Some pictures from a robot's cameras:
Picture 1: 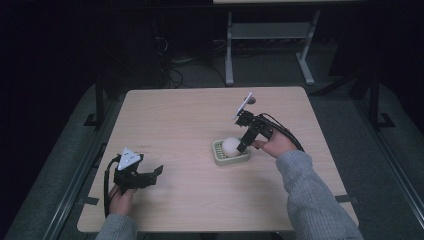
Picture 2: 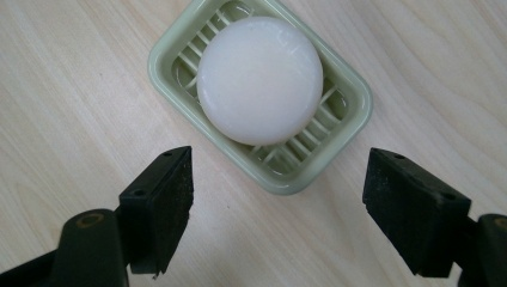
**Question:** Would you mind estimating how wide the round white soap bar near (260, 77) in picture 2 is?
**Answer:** Maybe 2.5 inches.

